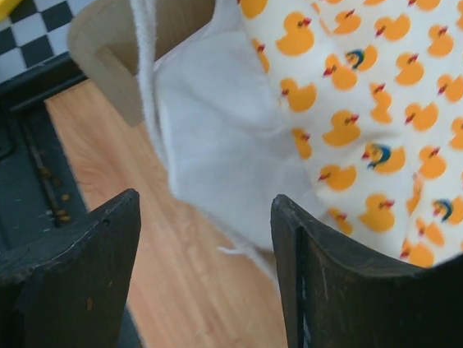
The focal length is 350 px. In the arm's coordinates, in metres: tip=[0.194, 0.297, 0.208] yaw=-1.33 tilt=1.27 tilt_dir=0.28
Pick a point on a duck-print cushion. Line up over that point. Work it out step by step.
Duck-print cushion: pixel (412, 51)
Where the gripper would land: (219, 225)
Error right in the image ≈ 0.105 m
Error up in the image ≈ 0.078 m
Image right, in the arm's axes = (cos(yaw), sin(yaw)) = (cos(-1.33), sin(-1.33)) = (0.238, -0.971)
Image up, in the arm's axes = (-sin(yaw), cos(yaw)) = (0.971, 0.238)
Move = error right * image right + error up * image up = 0.105 * (0.238, -0.971) + 0.078 * (0.971, 0.238) = (0.101, -0.083) m
Target = tip + move = (0.194, 0.297) + (0.101, -0.083) = (0.295, 0.214) m
Distance to move = sqrt(0.101^2 + (-0.083)^2) = 0.131 m
Already lined up (within 0.02 m)? 0.131 >= 0.02, so no
